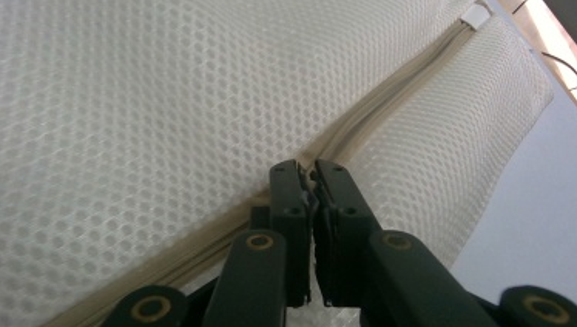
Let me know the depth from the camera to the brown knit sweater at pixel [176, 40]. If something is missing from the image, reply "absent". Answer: absent
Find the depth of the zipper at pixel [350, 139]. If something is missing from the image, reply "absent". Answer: approximately 12.8cm
